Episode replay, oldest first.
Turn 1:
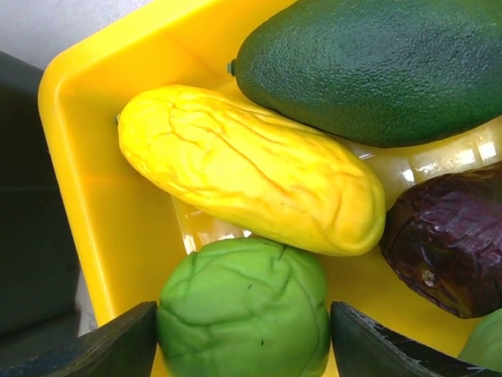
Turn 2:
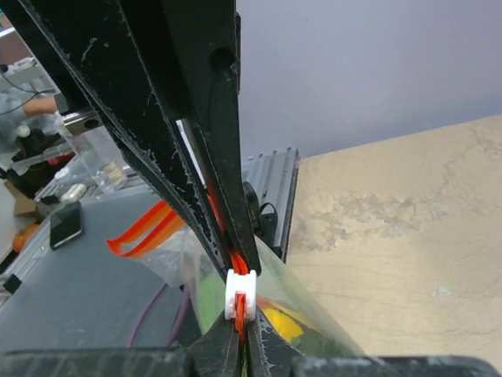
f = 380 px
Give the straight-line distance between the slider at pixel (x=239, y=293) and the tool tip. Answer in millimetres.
15
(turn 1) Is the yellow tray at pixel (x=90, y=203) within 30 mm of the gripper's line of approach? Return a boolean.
False
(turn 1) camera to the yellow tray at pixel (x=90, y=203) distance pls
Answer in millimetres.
152
